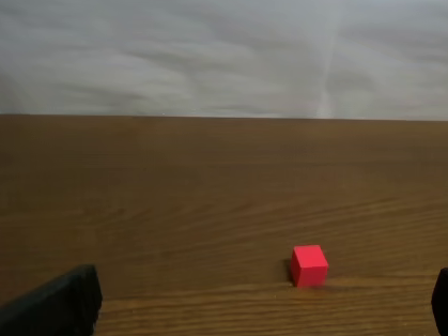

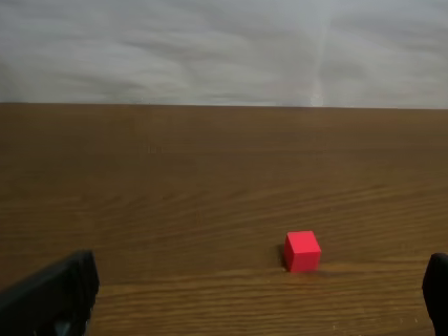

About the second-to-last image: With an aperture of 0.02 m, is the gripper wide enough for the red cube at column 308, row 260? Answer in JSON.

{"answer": false}

